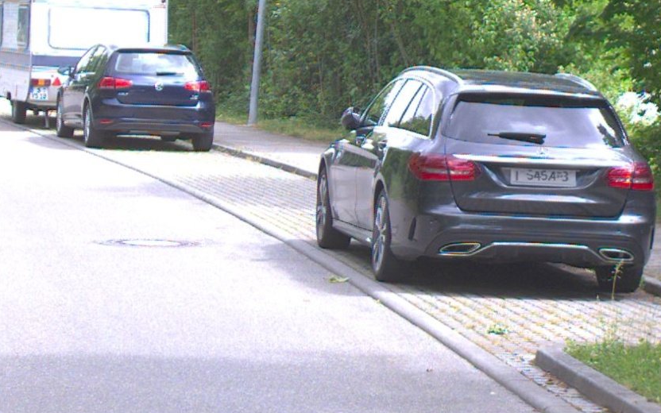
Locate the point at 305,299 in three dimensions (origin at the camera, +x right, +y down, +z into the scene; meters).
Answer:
(-0.16, 0.59, 17.42)

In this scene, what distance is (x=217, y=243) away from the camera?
22.0 m

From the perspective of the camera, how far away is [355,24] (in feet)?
145

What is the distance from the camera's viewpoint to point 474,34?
122 ft

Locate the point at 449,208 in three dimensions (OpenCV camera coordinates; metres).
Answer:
(0.77, 0.01, 17.55)

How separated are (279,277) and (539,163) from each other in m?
2.41

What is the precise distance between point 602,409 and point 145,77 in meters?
24.9

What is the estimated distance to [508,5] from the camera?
36.3 metres

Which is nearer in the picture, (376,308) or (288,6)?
(376,308)

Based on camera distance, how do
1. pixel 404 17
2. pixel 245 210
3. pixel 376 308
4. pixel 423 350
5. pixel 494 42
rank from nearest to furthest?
pixel 423 350, pixel 376 308, pixel 245 210, pixel 494 42, pixel 404 17

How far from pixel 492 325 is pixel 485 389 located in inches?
107

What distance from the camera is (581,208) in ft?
57.3

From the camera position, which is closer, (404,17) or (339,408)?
(339,408)

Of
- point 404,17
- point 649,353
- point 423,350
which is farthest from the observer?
point 404,17

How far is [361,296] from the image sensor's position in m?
17.8

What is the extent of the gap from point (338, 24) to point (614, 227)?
27223mm

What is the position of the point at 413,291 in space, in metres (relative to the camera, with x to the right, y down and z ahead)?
(0.55, 0.55, 17.88)

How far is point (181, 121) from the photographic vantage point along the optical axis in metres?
36.6

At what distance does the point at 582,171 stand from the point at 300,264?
126 inches

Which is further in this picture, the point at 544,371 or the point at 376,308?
the point at 376,308

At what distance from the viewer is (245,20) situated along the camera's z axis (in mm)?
51200

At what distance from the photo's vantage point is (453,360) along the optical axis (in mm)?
14287

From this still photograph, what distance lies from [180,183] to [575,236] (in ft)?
42.7
